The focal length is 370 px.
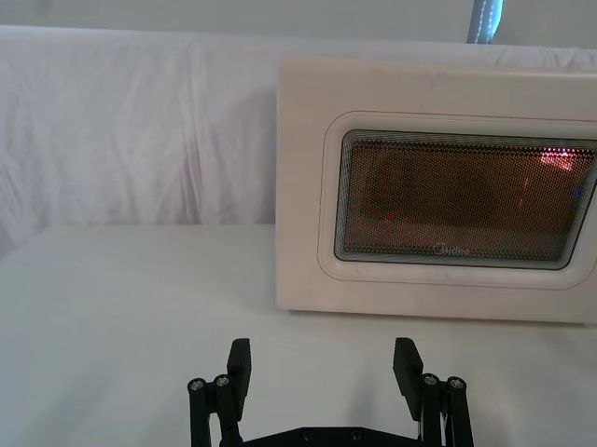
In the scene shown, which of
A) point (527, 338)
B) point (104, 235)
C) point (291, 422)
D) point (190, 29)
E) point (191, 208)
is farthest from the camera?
point (190, 29)

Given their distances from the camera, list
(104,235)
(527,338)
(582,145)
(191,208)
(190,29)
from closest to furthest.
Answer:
(582,145), (527,338), (104,235), (191,208), (190,29)

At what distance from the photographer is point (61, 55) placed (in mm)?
568

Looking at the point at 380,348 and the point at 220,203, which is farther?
the point at 220,203

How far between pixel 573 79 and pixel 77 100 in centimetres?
65.6

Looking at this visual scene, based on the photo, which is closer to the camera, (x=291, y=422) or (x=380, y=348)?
(x=291, y=422)

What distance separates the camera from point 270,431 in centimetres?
27.5

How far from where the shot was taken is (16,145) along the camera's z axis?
60.6 centimetres

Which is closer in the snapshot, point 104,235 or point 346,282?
point 346,282

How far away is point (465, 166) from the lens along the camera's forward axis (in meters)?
0.326

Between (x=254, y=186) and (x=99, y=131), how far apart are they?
10.72 inches

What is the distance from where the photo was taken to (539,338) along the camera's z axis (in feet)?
1.220

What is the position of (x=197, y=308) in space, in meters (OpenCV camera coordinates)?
(-0.115, 0.093, 0.409)

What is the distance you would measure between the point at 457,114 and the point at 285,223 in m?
0.175

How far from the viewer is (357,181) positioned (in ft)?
1.082

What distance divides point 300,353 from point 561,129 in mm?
303

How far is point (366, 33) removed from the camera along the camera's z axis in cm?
83.0

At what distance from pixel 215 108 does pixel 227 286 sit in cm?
32.1

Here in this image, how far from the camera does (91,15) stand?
2.523 feet

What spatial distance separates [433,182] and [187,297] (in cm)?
29.4

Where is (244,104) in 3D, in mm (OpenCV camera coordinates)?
(-94, -201, 617)

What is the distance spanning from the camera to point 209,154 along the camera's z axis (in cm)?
64.2

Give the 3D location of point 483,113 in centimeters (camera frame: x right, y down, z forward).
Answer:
(15.3, -9.4, 30.7)
